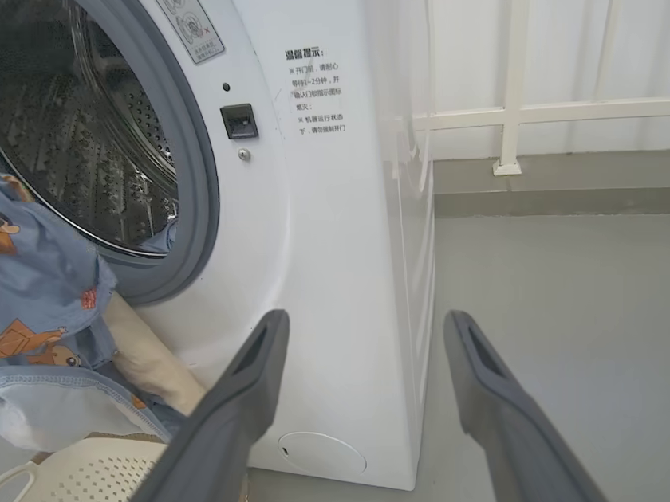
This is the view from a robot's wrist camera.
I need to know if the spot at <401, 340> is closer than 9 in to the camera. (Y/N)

N

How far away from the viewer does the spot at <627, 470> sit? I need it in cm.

The camera sees the spot at <627, 470> at a depth of 42.3 cm.

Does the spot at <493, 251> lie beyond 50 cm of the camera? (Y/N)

Y

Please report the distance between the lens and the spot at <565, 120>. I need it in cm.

The spot at <565, 120> has a depth from the camera of 95.3 cm.

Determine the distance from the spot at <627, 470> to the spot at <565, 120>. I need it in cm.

The 3D distance between the spot at <627, 470> and the spot at <565, 120> comes to 82.4 cm.

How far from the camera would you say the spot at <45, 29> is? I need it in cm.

Along the camera's viewing axis, the spot at <45, 29> is 53.2 cm out.

